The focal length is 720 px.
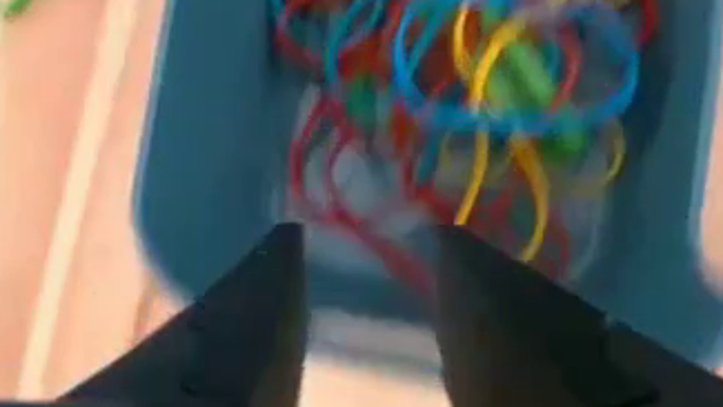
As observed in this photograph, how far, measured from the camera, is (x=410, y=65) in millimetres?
215

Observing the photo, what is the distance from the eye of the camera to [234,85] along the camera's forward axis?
0.222 meters

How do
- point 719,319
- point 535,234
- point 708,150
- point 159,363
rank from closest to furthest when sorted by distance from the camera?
point 159,363 → point 719,319 → point 708,150 → point 535,234

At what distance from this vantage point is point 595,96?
22.6cm

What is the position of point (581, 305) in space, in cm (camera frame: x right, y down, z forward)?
(2.3, 1.1, 8.2)

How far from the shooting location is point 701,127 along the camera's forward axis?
0.651 ft

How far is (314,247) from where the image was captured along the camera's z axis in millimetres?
248

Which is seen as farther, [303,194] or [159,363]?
[303,194]

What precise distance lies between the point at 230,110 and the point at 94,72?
3.35 inches

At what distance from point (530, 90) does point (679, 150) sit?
43 mm

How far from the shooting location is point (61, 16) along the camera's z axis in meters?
0.275

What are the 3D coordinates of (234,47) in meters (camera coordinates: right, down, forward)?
(-0.040, -0.048, 0.219)

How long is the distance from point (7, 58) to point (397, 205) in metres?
0.171

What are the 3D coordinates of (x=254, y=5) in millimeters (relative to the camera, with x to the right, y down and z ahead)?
(-35, -65, 228)

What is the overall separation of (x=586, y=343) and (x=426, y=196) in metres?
0.173

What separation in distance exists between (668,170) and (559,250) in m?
0.042

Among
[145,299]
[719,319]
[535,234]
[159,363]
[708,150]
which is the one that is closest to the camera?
[159,363]

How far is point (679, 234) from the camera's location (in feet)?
0.660

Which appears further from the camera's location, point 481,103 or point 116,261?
point 116,261

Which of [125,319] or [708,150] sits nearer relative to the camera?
[708,150]

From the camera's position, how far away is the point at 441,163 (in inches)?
9.66

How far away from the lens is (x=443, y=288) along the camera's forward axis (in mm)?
101

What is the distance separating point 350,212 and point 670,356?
179mm
